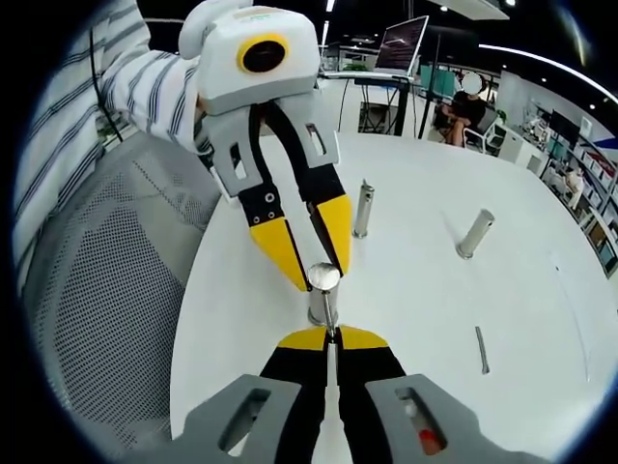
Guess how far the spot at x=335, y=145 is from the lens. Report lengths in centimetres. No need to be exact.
12 centimetres
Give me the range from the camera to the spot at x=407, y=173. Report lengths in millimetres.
347 millimetres
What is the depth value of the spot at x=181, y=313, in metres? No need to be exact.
0.16 metres
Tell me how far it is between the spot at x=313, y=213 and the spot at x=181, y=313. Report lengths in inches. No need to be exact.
7 inches
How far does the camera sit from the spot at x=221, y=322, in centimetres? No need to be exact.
16 centimetres
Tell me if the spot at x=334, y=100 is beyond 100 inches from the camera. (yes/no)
no
